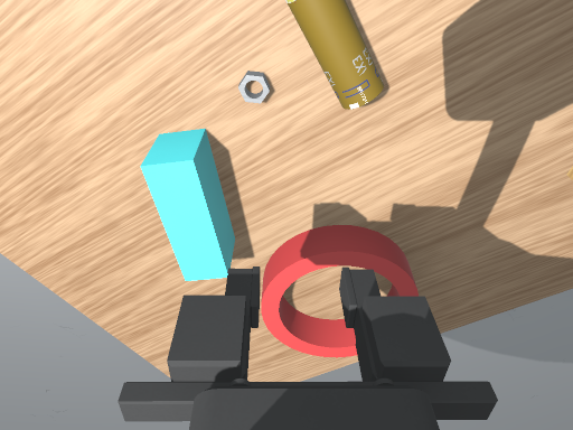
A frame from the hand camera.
What's the straight-line gap from fingertip to the nut?

9.9cm

How far is the roll of tape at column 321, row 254 beyond where the jaws currently end, along the gripper axis?

7.3cm

In gripper-forward terms, how far away is the block at column 190, row 203 from the tips?

6.4cm

How much farther forward along the gripper's axis is the battery than the fingertips?

7.2cm

How far away is the point at column 279, row 53 from the hand's fingertips?

10.8cm

How much left-right adjustment before the fingers are lined up with the battery?

1.9cm right

whats the distance gripper tips -> the point at column 57, row 427

39.2cm

So is the block at column 190, row 203 left of the fingers, or right of them?

left

